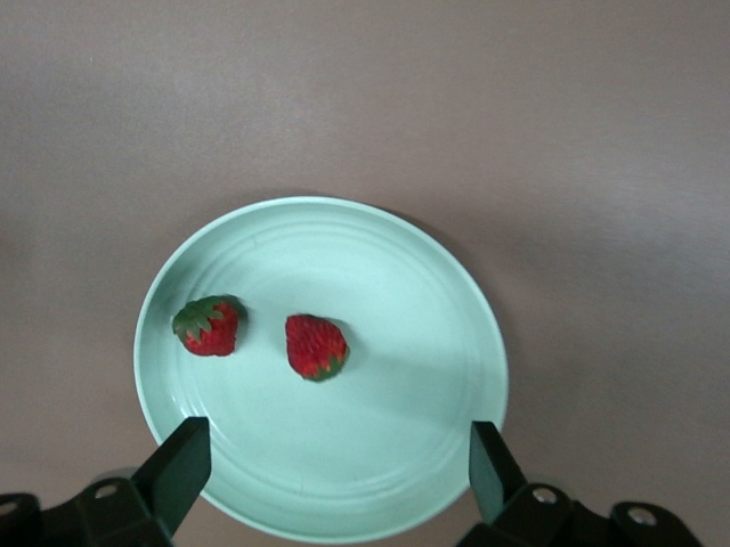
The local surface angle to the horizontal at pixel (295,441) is 3°.
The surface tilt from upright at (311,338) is 50°.
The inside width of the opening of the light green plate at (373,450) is 19.0 cm.
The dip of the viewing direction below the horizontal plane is 76°.
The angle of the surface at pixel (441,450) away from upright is 52°.
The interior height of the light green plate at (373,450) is 2.3 cm.
